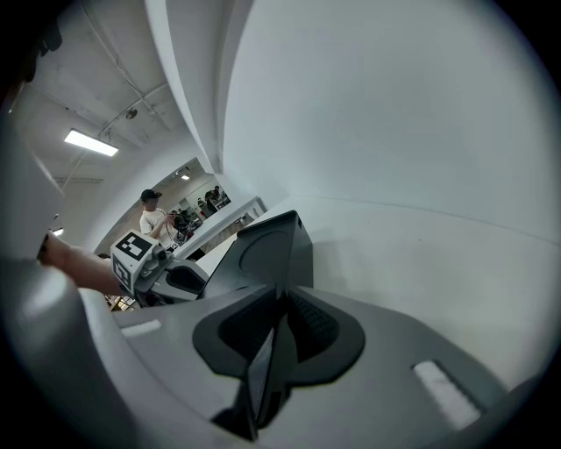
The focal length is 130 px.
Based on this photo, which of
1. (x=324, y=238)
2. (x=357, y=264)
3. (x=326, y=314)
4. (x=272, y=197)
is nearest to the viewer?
(x=326, y=314)

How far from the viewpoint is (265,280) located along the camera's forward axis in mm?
130

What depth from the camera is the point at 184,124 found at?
8.136ft

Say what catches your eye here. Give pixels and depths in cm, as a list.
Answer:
- box (263, 254): 15.9 cm

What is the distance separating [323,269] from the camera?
19.4 centimetres

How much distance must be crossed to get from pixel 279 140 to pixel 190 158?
3529mm

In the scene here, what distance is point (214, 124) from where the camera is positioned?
0.852 m

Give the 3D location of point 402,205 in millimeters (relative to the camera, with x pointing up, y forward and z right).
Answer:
(29, 194, 222)

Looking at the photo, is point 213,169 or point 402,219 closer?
point 402,219

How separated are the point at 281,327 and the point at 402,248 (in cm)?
18.0

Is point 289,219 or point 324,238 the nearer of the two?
point 289,219

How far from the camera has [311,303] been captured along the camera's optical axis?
77 millimetres

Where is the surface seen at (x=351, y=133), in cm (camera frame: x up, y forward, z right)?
(16.1, 20.0, 12.7)

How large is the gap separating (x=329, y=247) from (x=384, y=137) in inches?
8.10

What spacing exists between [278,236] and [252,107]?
49.0cm

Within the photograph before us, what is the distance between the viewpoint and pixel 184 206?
403.3cm

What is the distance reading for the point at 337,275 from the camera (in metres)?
0.172

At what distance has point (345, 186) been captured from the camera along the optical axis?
0.970ft
